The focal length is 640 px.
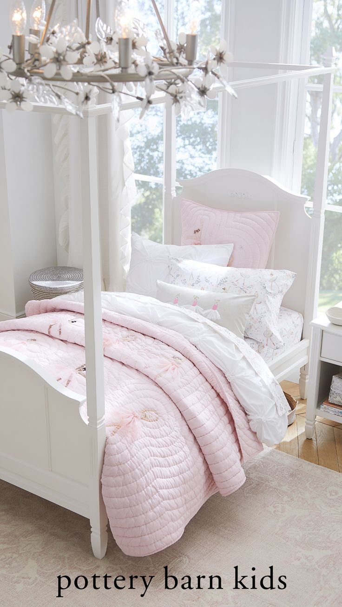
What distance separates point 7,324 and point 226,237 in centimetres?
121

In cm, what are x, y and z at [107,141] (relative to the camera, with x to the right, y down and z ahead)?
(-37, -94, 370)

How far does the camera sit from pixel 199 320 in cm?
264

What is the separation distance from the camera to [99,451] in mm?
2062

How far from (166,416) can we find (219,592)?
23.5 inches

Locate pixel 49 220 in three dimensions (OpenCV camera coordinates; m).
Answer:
(-0.81, -0.55, 4.25)

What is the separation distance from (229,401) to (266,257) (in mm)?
1037

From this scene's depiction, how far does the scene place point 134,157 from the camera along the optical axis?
395 cm

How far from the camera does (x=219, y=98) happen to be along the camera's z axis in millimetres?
3408

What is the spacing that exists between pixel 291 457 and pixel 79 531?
3.30 feet

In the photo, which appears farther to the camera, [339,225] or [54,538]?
[339,225]

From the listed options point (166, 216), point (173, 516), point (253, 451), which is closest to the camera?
point (173, 516)

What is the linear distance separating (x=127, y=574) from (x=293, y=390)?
5.35 feet

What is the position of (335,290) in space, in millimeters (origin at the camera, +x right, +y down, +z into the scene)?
(866, -67, 3373)

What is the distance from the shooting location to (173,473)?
2150 millimetres

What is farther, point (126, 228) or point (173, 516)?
point (126, 228)

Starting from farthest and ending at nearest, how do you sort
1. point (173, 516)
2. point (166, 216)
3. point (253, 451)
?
point (166, 216) → point (253, 451) → point (173, 516)

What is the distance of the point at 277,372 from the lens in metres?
2.97

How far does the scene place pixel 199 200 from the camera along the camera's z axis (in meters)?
3.52

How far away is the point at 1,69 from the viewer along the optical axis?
978 mm

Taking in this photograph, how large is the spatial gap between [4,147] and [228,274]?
171cm

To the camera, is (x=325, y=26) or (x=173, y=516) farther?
(x=325, y=26)

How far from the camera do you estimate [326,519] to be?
2.42 m
